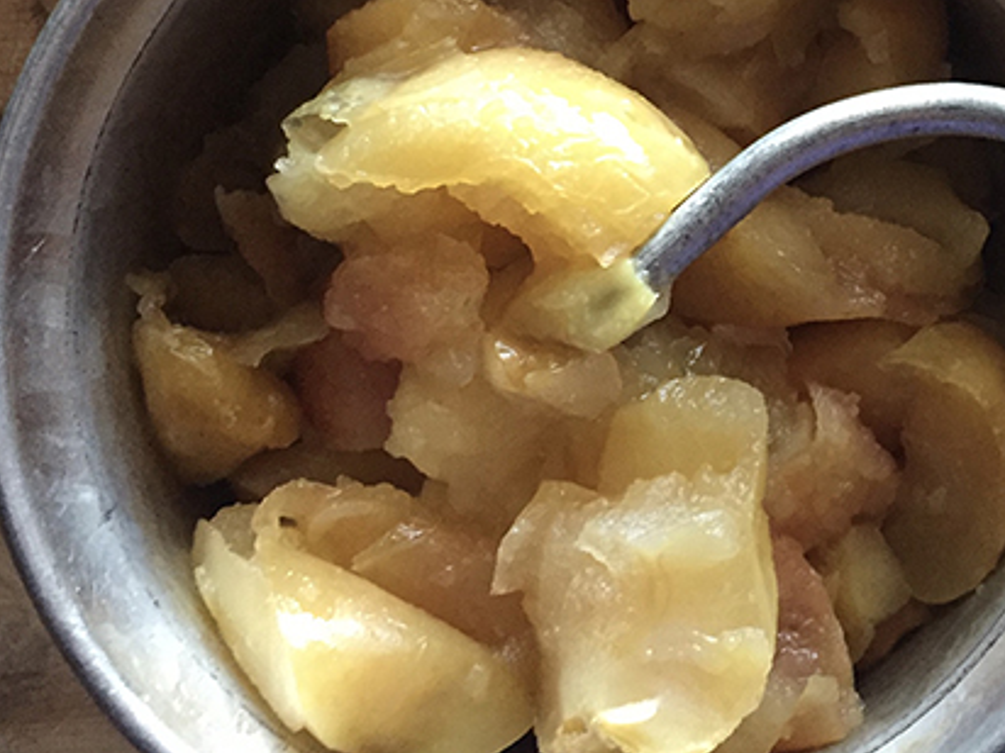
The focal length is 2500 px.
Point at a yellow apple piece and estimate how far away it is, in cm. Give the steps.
Pixel: (493, 154)
Edges: (289, 140), (703, 164)
Apparent size = √((703 - 289)² + (164 - 140)²) = 415 px
True size ≈ 6.7 cm
Distance from the camera = focal length × true size / apparent size = 2500 × 6.7 / 415 = 40.4 cm
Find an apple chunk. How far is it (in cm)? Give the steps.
Pixel: (354, 656)
Edges: (193, 556), (506, 746)
Apparent size = √((506 - 193)² + (746 - 556)²) = 366 px
True size ≈ 6.0 cm
Distance from the camera = focal length × true size / apparent size = 2500 × 6.0 / 366 = 41.0 cm
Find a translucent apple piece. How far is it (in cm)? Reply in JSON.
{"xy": [652, 581], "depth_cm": 40.3}
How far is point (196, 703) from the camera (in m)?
0.408
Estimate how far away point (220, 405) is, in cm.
42.2
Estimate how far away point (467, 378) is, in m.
0.416
